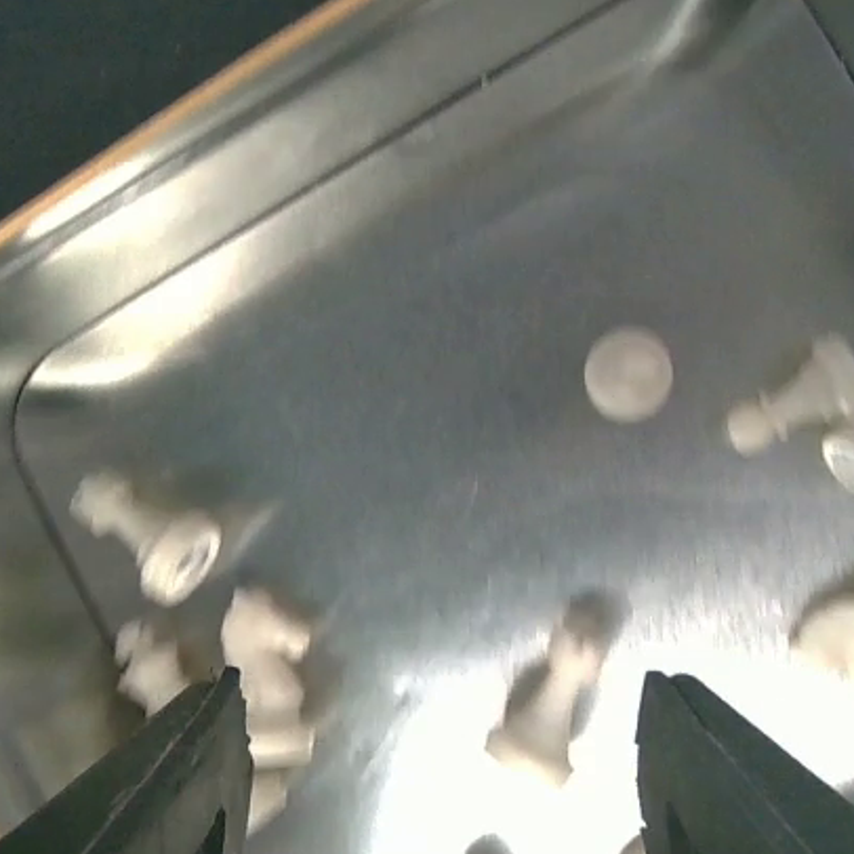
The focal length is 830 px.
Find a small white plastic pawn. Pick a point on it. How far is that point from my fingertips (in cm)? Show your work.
Where the fingertips would meet: pixel (442, 720), depth ~ 9.6 cm
Small white plastic pawn: pixel (177, 545), depth ~ 15.7 cm
Ahead = object depth - fingertip depth = 15.7 - 9.6 = 6.1 cm
Right of the fingertips ~ -4.9 cm
Down from the fingertips ~ -1.2 cm
Total distance = sqrt(ahead**2 + right**2 + down**2) = sqrt(6.1**2 + (-4.9)**2 + (-1.2)**2) = 7.9 cm
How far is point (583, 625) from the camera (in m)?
0.159
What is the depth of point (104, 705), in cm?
15.9
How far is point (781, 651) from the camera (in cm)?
15.3
